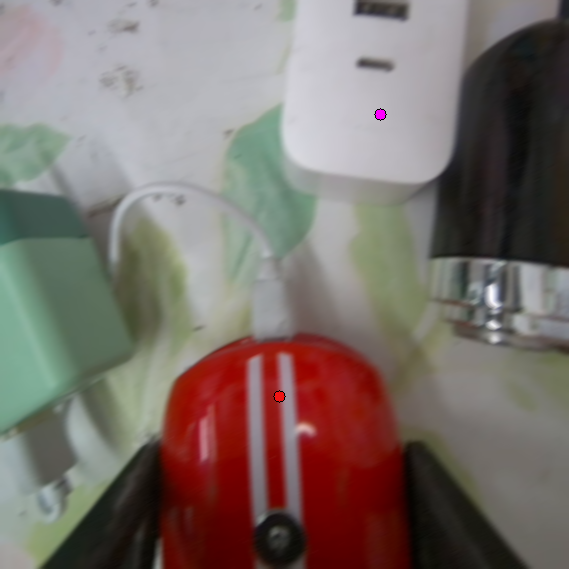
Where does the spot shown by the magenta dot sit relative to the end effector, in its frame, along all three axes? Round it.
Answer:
Right by 2 cm / up by 7 cm / forward by 3 cm
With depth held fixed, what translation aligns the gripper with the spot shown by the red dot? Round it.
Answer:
Left by 0 cm / up by 3 cm
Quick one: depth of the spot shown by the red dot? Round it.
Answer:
~8 cm
